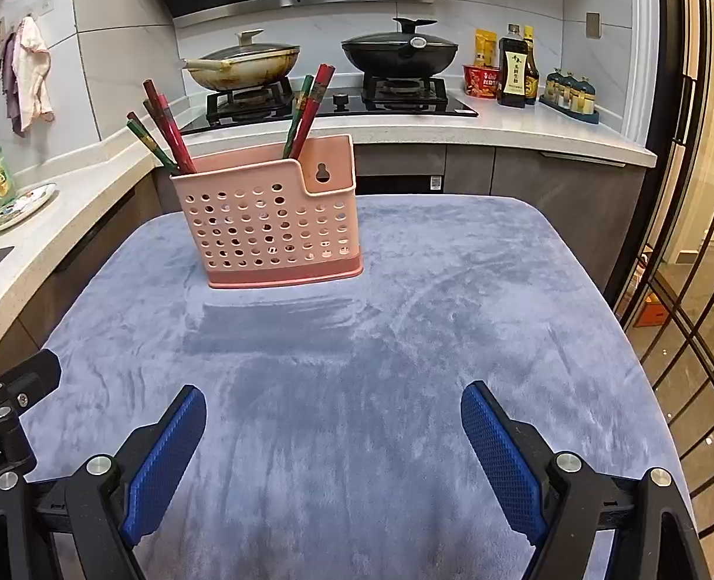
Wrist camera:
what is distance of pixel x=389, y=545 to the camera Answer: That's 19.1 cm.
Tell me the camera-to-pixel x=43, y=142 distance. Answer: About 63.5 cm.
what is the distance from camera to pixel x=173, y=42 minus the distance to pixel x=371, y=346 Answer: 63.5 cm farther.
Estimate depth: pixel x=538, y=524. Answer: It's roughly 6.3 cm from the lens.
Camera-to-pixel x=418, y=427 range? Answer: 25.9 cm.
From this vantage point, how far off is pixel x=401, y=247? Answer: The depth is 44.6 cm.
